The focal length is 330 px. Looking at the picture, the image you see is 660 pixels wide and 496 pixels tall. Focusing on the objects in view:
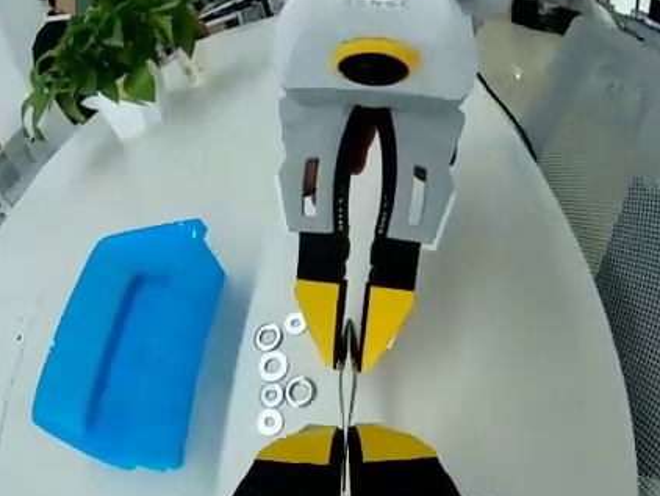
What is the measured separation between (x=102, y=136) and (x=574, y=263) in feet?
3.075

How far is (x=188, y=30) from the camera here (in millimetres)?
468

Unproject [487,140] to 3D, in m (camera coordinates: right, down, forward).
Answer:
(0.162, -0.116, 0.306)

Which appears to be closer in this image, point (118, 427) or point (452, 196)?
point (452, 196)

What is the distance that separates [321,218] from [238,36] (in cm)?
133.2

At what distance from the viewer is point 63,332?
0.187 m

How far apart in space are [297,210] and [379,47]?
0.082 metres

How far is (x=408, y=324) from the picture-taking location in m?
0.194

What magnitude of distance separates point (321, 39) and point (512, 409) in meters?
0.191

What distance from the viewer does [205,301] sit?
8.64 inches

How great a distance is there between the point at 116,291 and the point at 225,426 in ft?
0.542

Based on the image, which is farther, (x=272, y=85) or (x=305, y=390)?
(x=272, y=85)

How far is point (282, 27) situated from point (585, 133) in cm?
29.5

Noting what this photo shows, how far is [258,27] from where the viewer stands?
1.163 metres

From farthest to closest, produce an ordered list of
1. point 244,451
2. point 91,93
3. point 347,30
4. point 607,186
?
point 91,93
point 607,186
point 244,451
point 347,30

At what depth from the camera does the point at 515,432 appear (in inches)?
5.35

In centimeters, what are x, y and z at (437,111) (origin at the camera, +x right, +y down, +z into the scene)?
(4.6, -6.1, 13.2)

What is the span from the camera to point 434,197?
0.140 metres

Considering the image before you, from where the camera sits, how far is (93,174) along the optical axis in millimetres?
500

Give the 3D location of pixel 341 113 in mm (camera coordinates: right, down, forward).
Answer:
(5, -60, 140)

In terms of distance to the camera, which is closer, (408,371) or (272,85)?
(408,371)

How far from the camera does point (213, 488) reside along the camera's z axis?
14.6 centimetres

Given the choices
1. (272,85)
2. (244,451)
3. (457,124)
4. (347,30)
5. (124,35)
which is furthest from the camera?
(272,85)
